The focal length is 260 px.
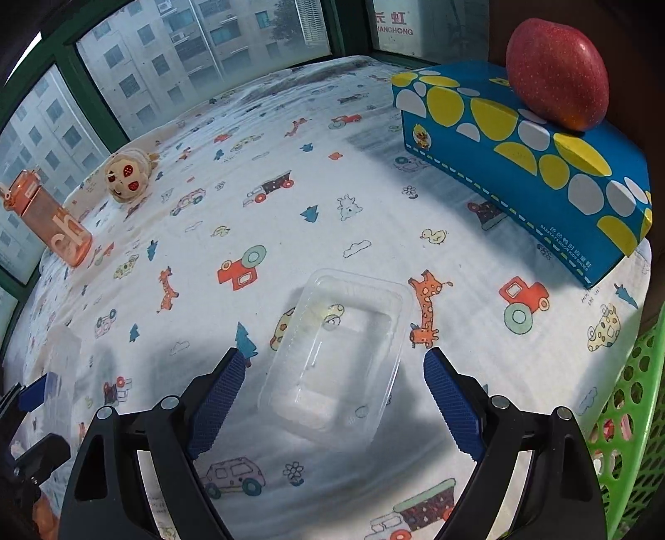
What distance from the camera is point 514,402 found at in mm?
104

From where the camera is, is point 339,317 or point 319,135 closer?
point 339,317

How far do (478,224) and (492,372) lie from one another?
0.11 meters

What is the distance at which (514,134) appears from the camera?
0.11 meters

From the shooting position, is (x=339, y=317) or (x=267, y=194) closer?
(x=339, y=317)

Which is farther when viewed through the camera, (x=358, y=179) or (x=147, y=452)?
(x=358, y=179)

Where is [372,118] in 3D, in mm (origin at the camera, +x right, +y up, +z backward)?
(51, 207, -272)

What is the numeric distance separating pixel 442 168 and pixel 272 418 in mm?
238

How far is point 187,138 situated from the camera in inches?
15.08

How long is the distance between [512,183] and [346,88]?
1.161 feet

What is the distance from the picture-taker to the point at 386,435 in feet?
0.38

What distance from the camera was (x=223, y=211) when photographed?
0.23m

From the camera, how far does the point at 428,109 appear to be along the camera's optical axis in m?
0.15

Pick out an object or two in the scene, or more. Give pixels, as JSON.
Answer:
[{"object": "rectangular clear tray", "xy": [337, 353]}]

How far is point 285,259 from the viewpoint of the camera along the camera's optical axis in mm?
188

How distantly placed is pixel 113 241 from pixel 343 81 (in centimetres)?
48.2

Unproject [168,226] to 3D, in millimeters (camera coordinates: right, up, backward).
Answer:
(-189, 65, -247)

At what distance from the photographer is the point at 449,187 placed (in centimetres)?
19.2
